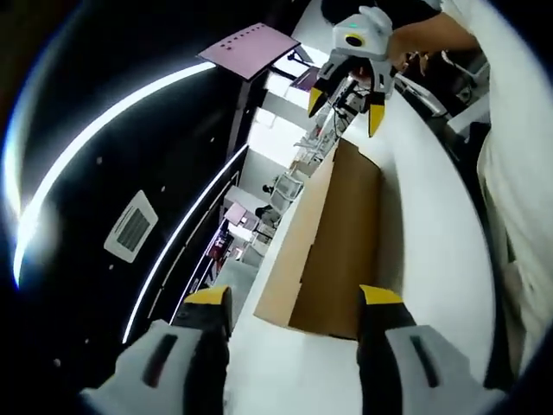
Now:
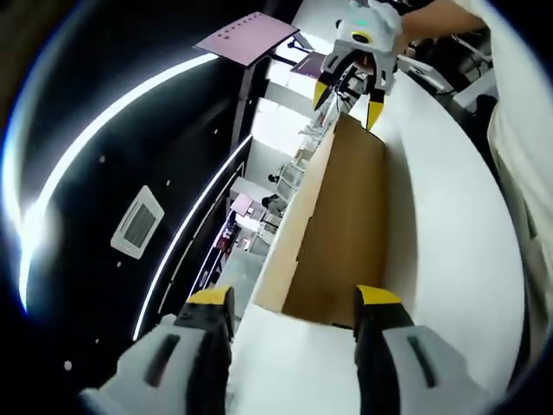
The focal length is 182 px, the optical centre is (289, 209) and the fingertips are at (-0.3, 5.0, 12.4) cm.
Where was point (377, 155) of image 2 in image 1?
[372, 179]
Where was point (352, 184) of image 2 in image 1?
[349, 209]
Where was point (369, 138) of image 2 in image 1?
[365, 164]
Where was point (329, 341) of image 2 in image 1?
[325, 350]
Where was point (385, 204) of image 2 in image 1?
[377, 225]
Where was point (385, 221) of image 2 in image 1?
[377, 241]
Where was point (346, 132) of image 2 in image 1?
[345, 159]
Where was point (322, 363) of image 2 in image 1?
[319, 370]
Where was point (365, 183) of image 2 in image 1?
[360, 208]
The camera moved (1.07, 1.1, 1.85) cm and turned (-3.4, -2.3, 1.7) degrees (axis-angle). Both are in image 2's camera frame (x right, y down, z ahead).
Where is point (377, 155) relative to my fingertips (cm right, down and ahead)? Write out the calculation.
Same point in image 1: (372, 179)
Lens distortion: too large to triangulate
Estimated depth ≈ 24.6 cm
Right of the camera ≈ 13.3 cm
Down from the camera ≈ -8.3 cm
Offset = (right, down, depth) - fingertips = (13.3, -8.3, 24.6) - (-0.3, 5.0, 12.4) = (13.6, -13.3, 12.2) cm
Between the fingers? no
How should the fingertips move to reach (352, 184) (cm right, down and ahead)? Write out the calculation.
Same point in image 1: (349, 209)
Lens distortion: too large to triangulate
Estimated depth ≈ 19.3 cm
Right of the camera ≈ 7.0 cm
Down from the camera ≈ -2.8 cm
Offset = (right, down, depth) - fingertips = (7.0, -2.8, 19.3) - (-0.3, 5.0, 12.4) = (7.3, -7.8, 6.9) cm
Between the fingers? no
